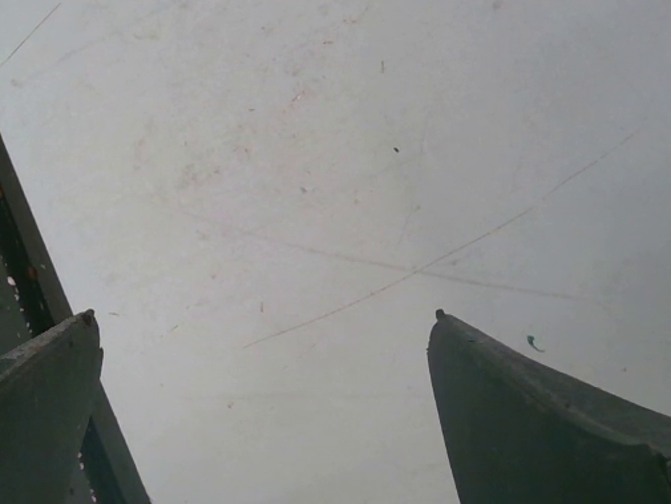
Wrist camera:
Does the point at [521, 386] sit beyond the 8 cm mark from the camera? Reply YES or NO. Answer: YES.
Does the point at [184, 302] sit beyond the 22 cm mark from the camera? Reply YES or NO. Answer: YES.
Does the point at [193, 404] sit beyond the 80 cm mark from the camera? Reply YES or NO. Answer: NO.
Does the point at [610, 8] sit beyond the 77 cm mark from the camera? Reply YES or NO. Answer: NO.
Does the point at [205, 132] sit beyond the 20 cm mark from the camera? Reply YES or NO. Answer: YES.
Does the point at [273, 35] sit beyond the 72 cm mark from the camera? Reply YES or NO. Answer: NO.
